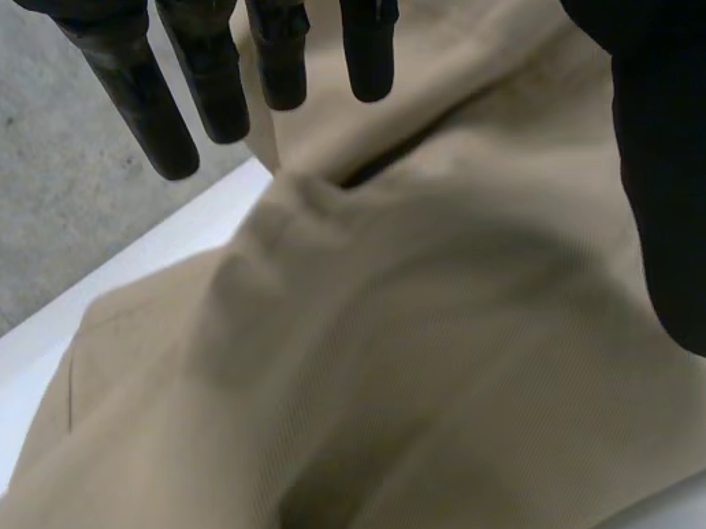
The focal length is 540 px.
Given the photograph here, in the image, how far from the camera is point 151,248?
59.9 centimetres

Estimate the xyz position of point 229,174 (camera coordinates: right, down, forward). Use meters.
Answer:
(-0.162, -0.119, 0.728)

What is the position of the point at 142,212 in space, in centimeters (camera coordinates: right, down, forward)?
(-25.0, -6.1, 66.0)

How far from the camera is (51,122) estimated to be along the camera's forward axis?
596 mm

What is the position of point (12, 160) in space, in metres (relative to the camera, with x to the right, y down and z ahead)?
(-0.347, -0.106, 0.574)

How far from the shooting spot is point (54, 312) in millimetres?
549

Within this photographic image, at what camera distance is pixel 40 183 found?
1.936 ft

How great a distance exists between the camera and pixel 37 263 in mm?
588

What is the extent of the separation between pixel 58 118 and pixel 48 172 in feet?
0.197

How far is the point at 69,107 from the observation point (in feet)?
1.992

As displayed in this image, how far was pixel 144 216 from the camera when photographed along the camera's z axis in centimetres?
66.2

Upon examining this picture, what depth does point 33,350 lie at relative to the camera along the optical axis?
46.7 cm

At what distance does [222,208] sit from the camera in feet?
1.986
